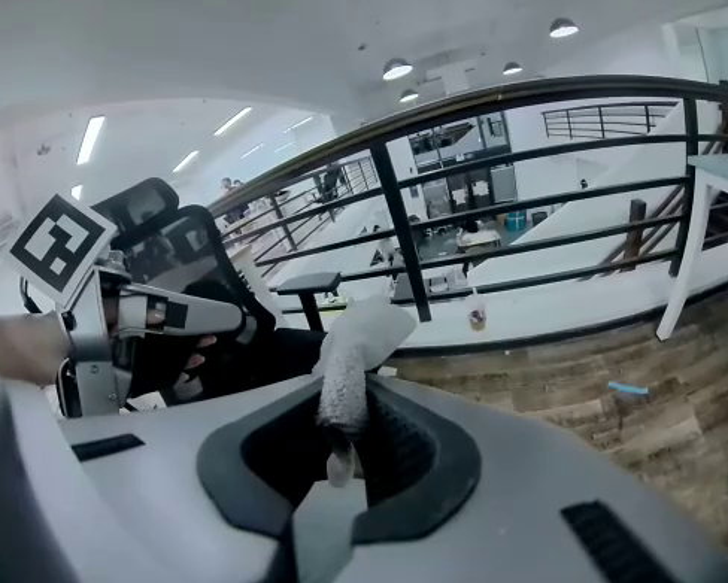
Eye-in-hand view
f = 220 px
Depth ordering question: the spot at (406, 67) in front of the spot at (226, 78) relative to the camera? Write 1 for yes and 0 for no. Answer: 0
Depth of the spot at (330, 114) minus depth of the spot at (482, 282)? Answer: 2.59 metres.
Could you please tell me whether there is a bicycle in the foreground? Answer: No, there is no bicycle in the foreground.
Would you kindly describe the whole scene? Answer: The view is from an upper level with a wood-patterned floor, where a dark railing looks out over a lower indoor area. A black mesh-backed chair stands on the left near a device carrying a black-and-white square marker, and a gripper with a whitish item is in the foreground. Lights are mounted on the white ceiling above.
Is the distance from the camera to the spot at (437, 96) greater than the distance to the spot at (557, 270)? Write 1 for yes and 0 for no. Answer: 1
closest to cam between the point at pixel (349, 366) and the spot at (385, 102)? Answer: The point at pixel (349, 366).
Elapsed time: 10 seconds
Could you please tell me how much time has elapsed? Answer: The elapsed time is 10 seconds.
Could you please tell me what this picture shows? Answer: A gripper holds a pale, textured object in front of a black-railed balcony overlooking a bright indoor space.
